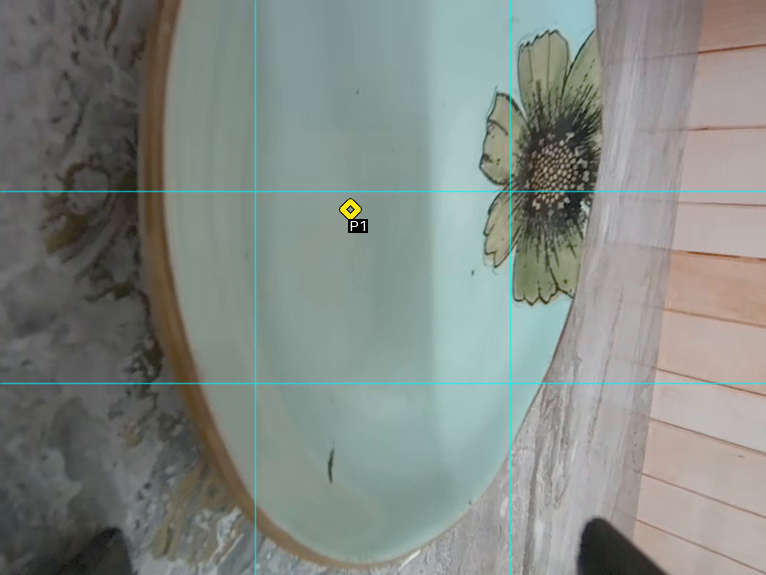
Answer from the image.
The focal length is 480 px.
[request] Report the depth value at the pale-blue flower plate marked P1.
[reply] 4.9 in
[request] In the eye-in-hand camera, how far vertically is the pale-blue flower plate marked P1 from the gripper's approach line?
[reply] 1.8 in up
